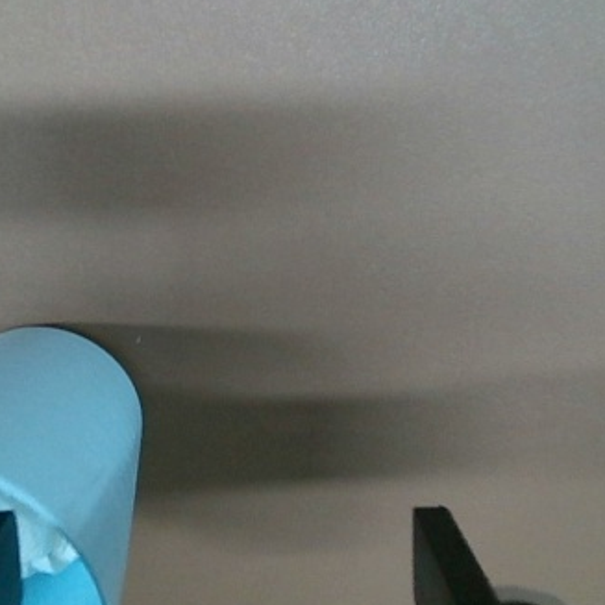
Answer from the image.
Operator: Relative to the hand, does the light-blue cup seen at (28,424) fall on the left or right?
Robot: left
